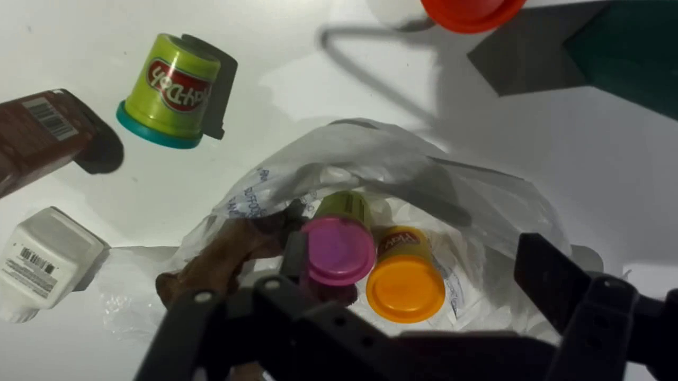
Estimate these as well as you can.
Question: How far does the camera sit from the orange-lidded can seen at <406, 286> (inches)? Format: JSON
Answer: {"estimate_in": 9.9}

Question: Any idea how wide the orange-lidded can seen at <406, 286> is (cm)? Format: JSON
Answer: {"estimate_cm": 4.6}

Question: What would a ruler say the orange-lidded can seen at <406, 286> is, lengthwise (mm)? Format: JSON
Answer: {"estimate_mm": 64}

